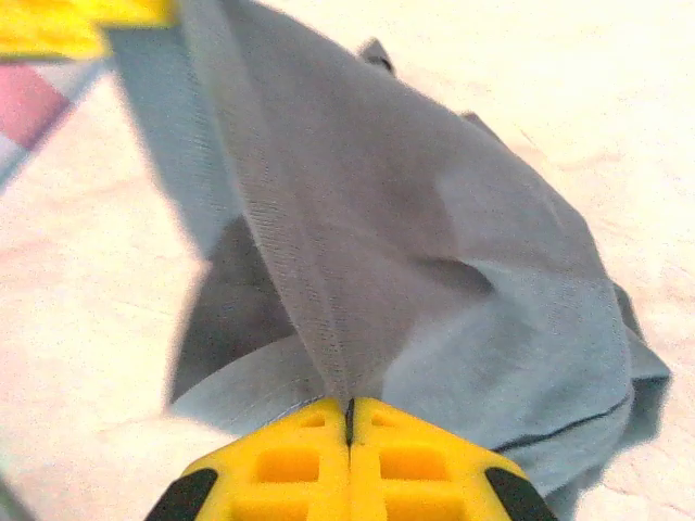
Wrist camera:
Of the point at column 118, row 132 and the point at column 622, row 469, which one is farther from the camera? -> the point at column 118, row 132
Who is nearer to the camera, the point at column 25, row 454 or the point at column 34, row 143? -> the point at column 25, row 454
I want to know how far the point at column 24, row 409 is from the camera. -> approximately 36.3 centimetres
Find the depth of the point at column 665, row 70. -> approximately 33.2 centimetres
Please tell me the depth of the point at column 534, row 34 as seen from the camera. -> approximately 38.1 centimetres
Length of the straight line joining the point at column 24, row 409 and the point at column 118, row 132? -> approximately 30.0 centimetres
